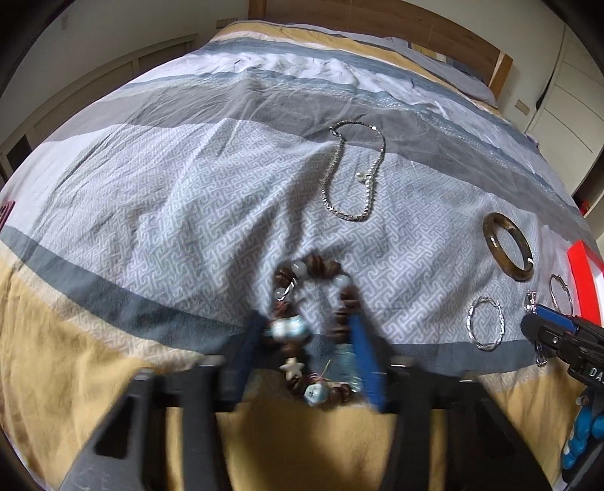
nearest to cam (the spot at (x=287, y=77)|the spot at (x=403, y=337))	the spot at (x=403, y=337)
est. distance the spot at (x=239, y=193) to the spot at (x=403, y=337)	13.3 cm
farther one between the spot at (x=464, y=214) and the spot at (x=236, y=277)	the spot at (x=464, y=214)
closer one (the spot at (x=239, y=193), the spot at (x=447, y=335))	the spot at (x=447, y=335)
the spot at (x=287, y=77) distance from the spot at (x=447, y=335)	45.1 cm
